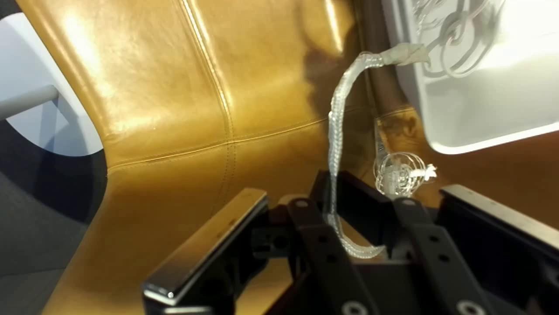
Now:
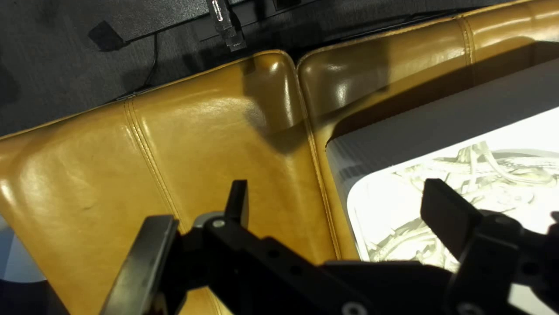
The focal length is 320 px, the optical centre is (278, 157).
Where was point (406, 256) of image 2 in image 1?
[446, 24]
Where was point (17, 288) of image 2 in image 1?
[69, 161]
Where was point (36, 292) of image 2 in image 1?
[85, 166]
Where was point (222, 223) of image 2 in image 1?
on the gripper
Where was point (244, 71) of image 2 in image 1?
out of view
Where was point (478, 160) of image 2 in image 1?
out of view
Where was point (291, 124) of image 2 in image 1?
out of view
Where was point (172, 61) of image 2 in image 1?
out of view
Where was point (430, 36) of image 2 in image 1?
out of view
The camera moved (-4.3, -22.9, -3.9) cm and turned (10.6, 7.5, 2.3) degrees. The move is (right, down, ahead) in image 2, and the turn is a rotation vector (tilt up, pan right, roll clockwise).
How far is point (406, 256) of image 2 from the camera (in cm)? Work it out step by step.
Same point in image 1: (446, 24)
Lens distortion: small
Corrected for the turn = (446, 24) rotated by (-10.6, -7.5, -2.3) degrees = (384, 89)
Shift in y = 89 − 256 = -167 px
Pixels from centre = 89 − 157 = -68 px
Depth = (focal length × move down − pixels from centre × move ahead) / shift = (320 × (-22.9) − (-68) × (-3.9)) / (-167) = (-7328 − 265.2) / (-167) = -7593.2 / (-167) = 45.5 cm
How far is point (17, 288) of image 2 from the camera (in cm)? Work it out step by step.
Same point in image 1: (69, 161)
Lens distortion: small
Corrected for the turn = (69, 161) rotated by (-10.6, -7.5, -2.3) degrees = (-1, 235)
Shift in y = 235 − 288 = -53 px
Pixels from centre = 235 − 157 = 78 px
Depth = (focal length × move down − pixels from centre × move ahead) / shift = (320 × (-22.9) − 78 × (-3.9)) / (-53) = (-7328 − (-304.2)) / (-53) = -7023.8 / (-53) = 132.5 cm
